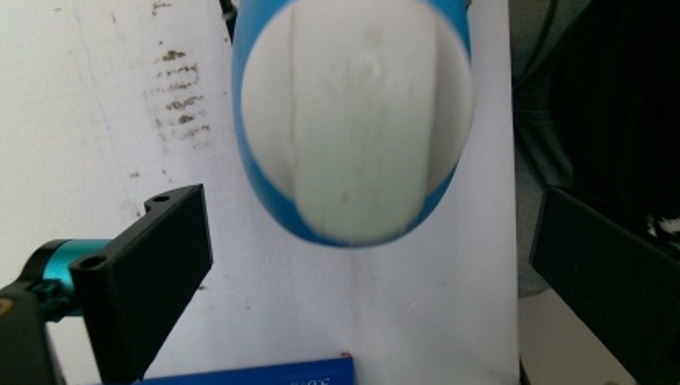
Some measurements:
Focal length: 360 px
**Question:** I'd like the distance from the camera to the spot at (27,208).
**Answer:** Approximately 281 mm.

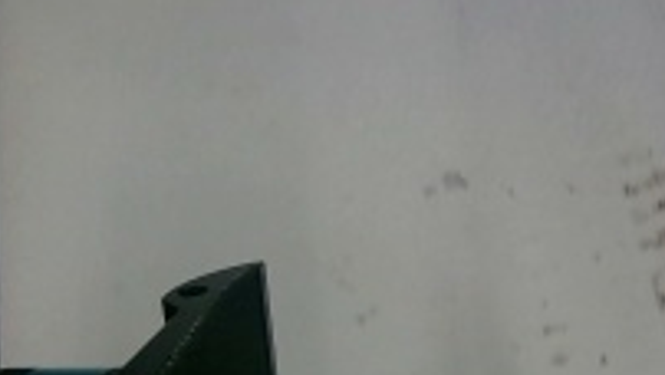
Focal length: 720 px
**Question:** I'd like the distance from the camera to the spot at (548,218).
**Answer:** Approximately 250 mm.

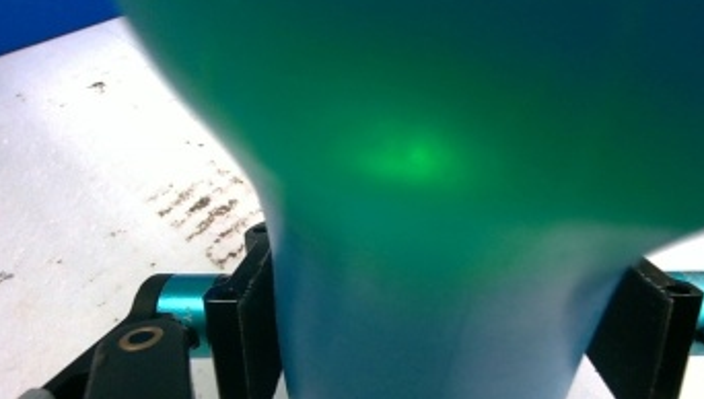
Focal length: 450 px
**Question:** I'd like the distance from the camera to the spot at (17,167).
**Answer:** Approximately 236 mm.

